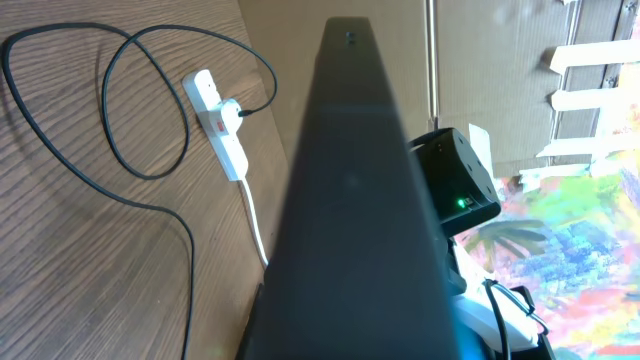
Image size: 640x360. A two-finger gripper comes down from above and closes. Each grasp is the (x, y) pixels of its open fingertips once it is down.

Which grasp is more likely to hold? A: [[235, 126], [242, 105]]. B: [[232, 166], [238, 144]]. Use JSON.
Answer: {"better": "A", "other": "finger_hits_object"}

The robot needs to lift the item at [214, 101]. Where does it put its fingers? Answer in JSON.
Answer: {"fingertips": [[231, 96], [242, 126]]}

